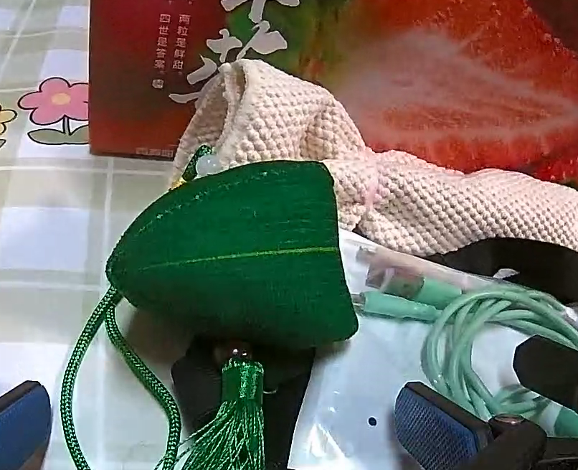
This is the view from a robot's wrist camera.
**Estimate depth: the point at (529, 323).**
about 201 mm

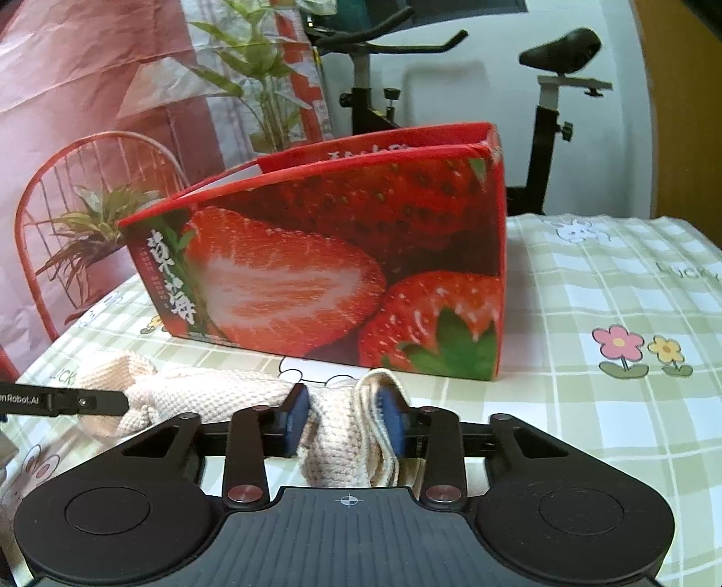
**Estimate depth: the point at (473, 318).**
about 159 mm

